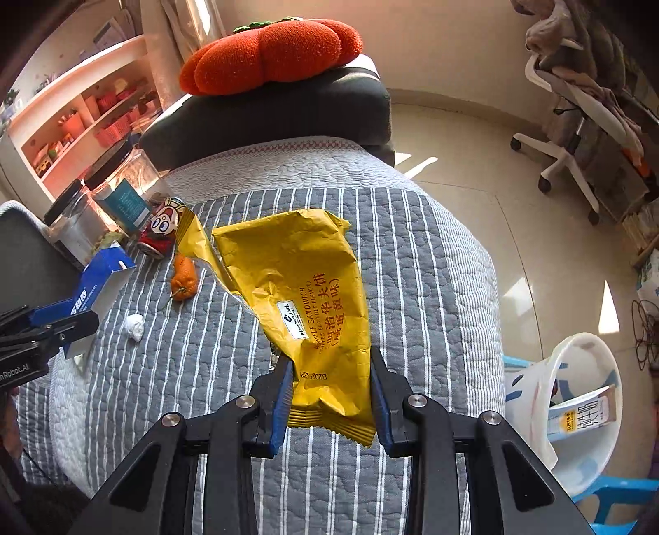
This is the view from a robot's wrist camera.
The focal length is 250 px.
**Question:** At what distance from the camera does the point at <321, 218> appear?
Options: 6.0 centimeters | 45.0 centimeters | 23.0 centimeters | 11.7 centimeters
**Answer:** 11.7 centimeters

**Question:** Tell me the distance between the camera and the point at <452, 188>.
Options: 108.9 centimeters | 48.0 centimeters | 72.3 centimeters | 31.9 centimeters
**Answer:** 72.3 centimeters

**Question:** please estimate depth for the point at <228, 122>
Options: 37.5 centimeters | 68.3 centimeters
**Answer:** 37.5 centimeters

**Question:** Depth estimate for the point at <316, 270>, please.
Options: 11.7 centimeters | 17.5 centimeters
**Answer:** 11.7 centimeters

